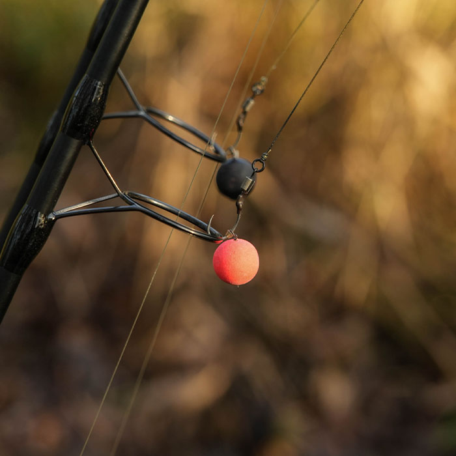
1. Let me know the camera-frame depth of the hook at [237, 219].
Around 8.6 in.
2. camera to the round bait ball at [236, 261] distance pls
The camera is 8.6 in from the round bait ball at [236, 261].
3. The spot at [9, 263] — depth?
It's about 8.6 in away.
